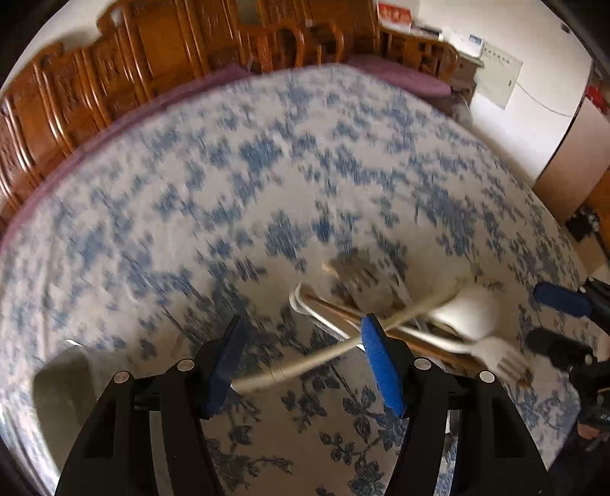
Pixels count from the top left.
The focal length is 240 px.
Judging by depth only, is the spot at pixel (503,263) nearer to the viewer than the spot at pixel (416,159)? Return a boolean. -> True
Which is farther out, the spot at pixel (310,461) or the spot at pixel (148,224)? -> The spot at pixel (148,224).
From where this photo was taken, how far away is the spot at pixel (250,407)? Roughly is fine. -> 5 inches from the camera.
